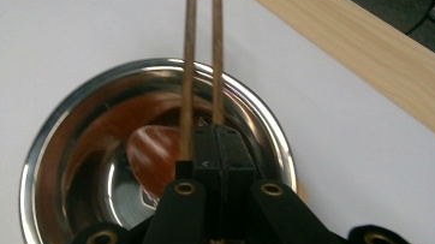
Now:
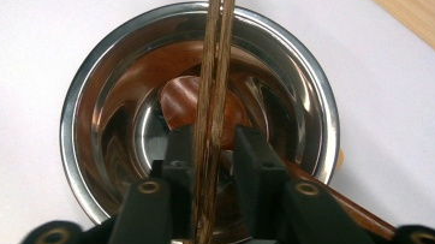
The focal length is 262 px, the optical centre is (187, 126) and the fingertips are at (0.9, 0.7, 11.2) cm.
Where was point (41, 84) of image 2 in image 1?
[3, 141]
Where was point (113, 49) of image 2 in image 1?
[77, 106]
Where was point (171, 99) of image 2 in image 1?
[137, 149]
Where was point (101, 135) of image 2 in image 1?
[65, 196]
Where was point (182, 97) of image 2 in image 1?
[147, 147]
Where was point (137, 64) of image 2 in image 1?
[102, 118]
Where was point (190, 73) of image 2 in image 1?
[155, 123]
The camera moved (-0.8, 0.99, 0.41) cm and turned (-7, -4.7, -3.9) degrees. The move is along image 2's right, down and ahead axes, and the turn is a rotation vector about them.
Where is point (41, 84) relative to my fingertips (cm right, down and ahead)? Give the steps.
Same point in image 1: (3, 141)
Lens distortion: small
Without the rotation = (3, 141) rotated by (7, 4.7, 3.9) degrees = (33, 98)
Disparity in y = 98 - 84 = 14 px
Pixels from centre = 98 - 126 = -28 px
Depth = (focal length × move down - pixels from centre × move ahead) / disparity = (262 × 0.99 - (-28) × 0.41) / 14 = (259.38 - (-11.48)) / 14 = 270.86 / 14 = 19.3 cm
Right of the camera = (x - centre x) × depth / focal length = (41 - 187) × 19.3 / 262 = -10.8 cm
Down from the camera = (y - centre y) × depth / focal length = (84 - 126) × 19.3 / 262 = -3.1 cm
From the fingertips = (right, down, depth) - fingertips = (-10.8, -3.1, 19.3) - (0.9, 0.7, 11.2) = (-11.7, -3.8, 8.1) cm
Between the fingers? no
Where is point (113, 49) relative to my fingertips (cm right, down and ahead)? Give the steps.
Same point in image 1: (77, 106)
Lens distortion: small
Without the rotation = (77, 106) rotated by (7, 4.7, 3.9) degrees = (102, 68)
Disparity in y = 68 - 49 = 19 px
Pixels from centre = 68 - 126 = -58 px
Depth = (focal length × move down - pixels from centre × move ahead) / disparity = (262 × 0.99 - (-58) × 0.41) / 19 = (259.38 - (-23.78)) / 19 = 283.16 / 19 = 14.9 cm
Right of the camera = (x - centre x) × depth / focal length = (113 - 187) × 14.9 / 262 = -4.2 cm
Down from the camera = (y - centre y) × depth / focal length = (49 - 126) × 14.9 / 262 = -4.4 cm
From the fingertips = (right, down, depth) - fingertips = (-4.2, -4.4, 14.9) - (0.9, 0.7, 11.2) = (-5.1, -5.1, 3.7) cm
Between the fingers? no
